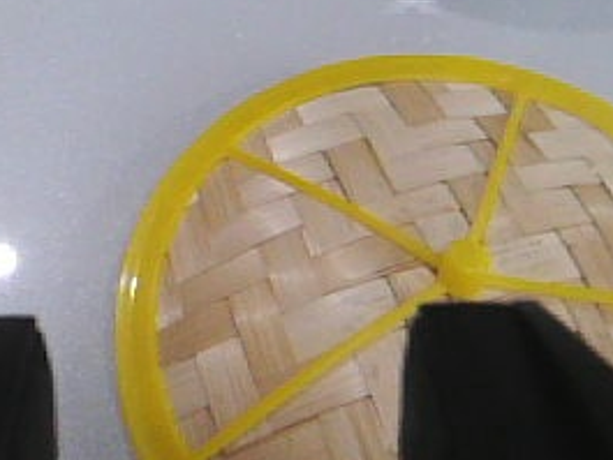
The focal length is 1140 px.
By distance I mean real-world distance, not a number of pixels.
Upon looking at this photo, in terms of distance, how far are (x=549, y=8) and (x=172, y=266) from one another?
8.17 inches

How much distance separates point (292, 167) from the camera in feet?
1.307

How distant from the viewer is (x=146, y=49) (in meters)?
0.460

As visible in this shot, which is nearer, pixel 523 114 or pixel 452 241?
pixel 452 241

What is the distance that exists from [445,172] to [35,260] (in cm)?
14.7

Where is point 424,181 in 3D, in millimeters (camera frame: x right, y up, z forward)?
(40, 17, 391)

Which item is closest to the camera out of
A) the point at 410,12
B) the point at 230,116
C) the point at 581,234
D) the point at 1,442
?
the point at 1,442

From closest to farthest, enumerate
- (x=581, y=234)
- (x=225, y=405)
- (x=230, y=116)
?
(x=225, y=405)
(x=581, y=234)
(x=230, y=116)

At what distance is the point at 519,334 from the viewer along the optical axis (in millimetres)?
111

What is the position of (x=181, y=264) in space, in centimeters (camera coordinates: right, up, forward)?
(-4.2, -1.2, 38.2)

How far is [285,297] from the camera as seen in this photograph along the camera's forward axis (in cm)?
36.7

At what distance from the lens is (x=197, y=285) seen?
0.376 meters

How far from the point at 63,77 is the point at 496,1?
0.185 metres

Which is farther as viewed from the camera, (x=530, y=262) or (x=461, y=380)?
(x=530, y=262)

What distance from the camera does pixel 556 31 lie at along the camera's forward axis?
1.565 ft

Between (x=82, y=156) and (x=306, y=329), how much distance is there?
0.407 feet

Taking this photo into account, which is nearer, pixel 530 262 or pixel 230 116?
pixel 530 262

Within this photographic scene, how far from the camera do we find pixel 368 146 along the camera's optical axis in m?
0.402

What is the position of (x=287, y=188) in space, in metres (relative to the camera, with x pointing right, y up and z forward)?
(-0.006, 0.014, 0.392)

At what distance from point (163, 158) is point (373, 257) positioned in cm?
10.4

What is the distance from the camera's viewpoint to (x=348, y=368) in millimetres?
352

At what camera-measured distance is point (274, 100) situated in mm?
422
